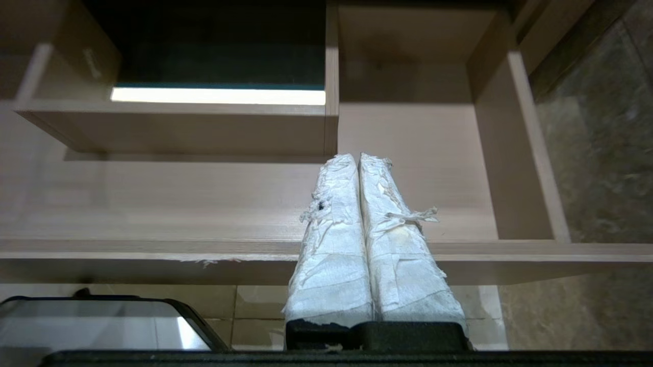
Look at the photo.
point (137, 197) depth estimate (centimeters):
50
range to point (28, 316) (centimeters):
44
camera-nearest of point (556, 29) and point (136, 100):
point (556, 29)
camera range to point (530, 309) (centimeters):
61
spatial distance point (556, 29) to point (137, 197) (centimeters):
68
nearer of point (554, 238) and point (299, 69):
point (554, 238)
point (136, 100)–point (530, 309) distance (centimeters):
82
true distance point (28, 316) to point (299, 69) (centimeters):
57
